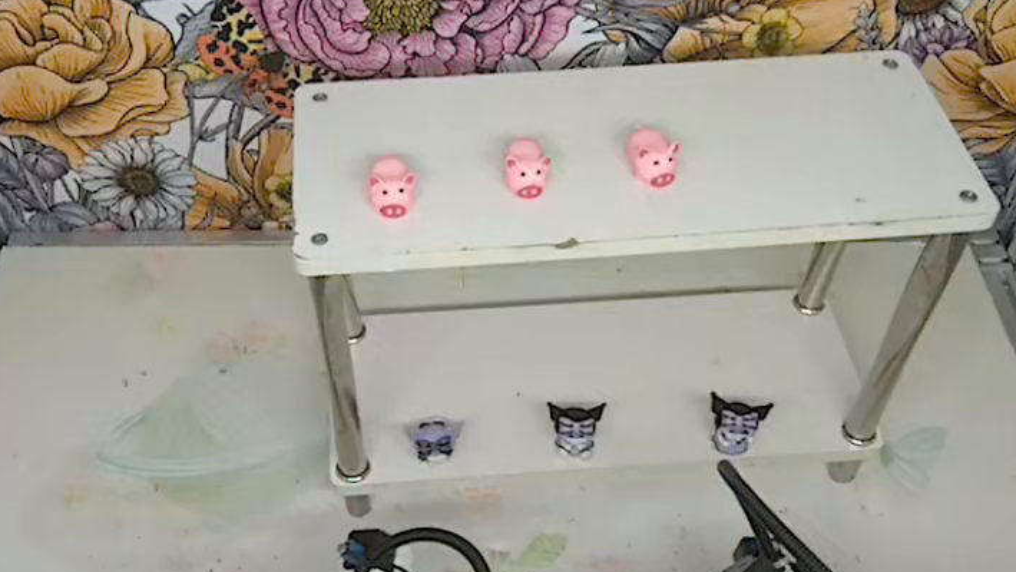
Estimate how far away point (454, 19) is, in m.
1.052
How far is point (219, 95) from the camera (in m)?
1.119
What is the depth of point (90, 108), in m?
1.124
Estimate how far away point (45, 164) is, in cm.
118.5
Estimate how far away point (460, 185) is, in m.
0.778
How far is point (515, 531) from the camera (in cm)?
99.6
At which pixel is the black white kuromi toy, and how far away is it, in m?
(575, 426), 0.937 m
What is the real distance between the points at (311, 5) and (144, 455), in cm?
46.0
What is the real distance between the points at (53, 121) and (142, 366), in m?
0.276
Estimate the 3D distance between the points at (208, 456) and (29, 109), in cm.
41.2
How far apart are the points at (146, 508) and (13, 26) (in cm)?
48.1
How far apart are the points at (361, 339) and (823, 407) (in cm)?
44.2
